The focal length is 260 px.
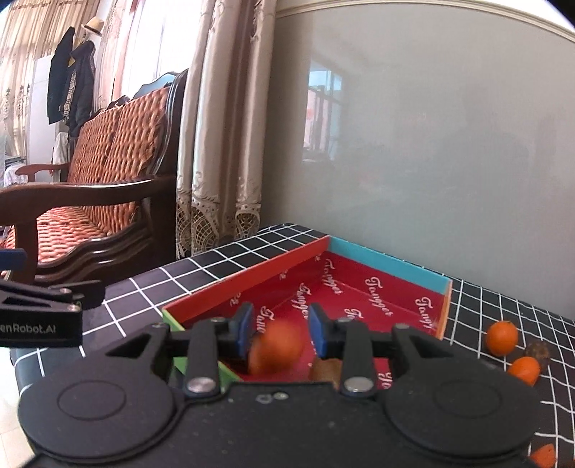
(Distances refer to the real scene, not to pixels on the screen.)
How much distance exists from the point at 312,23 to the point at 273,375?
2.265ft

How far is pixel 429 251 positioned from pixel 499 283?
0.160 m

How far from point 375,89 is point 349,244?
1.121 feet

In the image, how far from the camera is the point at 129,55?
121.7 centimetres

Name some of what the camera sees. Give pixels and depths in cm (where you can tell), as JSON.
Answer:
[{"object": "dark fruit", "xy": [538, 351]}, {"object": "blurred orange fruit", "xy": [276, 347]}, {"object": "shallow red box", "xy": [363, 288], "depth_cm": 33.0}, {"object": "grey wall", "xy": [431, 143], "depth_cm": 40.8}, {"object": "brown fruit", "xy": [325, 370]}]

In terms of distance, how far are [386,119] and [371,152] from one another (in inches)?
2.97

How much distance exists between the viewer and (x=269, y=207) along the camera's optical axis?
672mm

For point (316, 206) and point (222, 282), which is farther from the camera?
point (316, 206)

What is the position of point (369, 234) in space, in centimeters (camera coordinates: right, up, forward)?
(17.9, 2.3, 52.6)

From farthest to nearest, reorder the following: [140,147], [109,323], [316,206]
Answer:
[140,147] → [316,206] → [109,323]

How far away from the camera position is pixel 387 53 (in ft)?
1.320

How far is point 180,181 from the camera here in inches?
22.84

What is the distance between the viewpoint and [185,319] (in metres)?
0.187

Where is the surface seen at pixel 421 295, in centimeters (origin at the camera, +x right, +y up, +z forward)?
(16.5, -5.9, 28.4)

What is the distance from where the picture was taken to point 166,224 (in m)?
0.679

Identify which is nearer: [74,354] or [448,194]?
[74,354]

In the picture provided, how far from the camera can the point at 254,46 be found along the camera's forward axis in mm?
478

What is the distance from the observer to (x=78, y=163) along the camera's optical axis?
125.1cm
